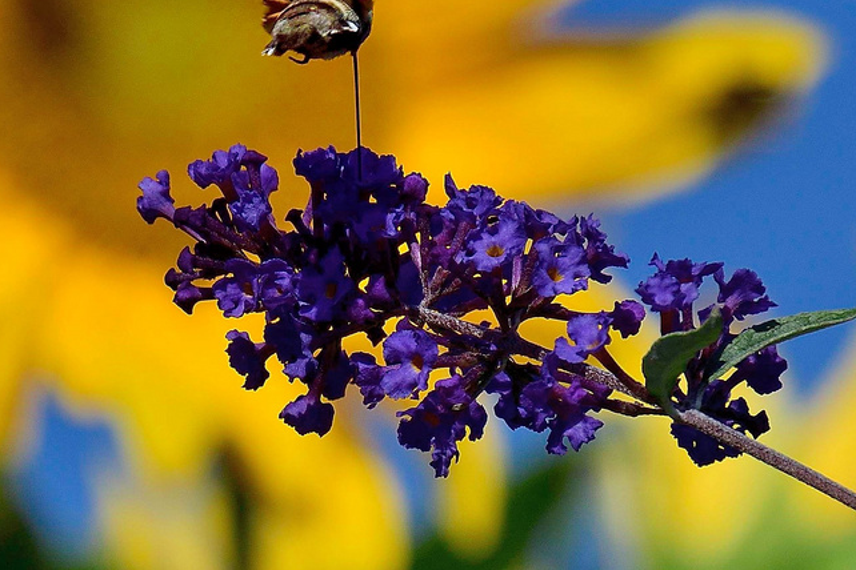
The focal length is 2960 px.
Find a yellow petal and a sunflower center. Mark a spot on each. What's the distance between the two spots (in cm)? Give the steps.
Yellow petal: at (611, 107), depth: about 62.4 cm
Sunflower center: at (140, 69), depth: about 68.4 cm
Gap in the image plane: about 10.2 cm
Depth gap = 68.4 - 62.4 = 6.0 cm
Distance = sqrt(gap in the image plane^2 + depth gap^2) = sqrt(10.2^2 + 6.0^2) = 11.8 cm
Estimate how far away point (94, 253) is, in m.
0.643
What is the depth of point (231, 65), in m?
0.687
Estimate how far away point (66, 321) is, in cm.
62.9
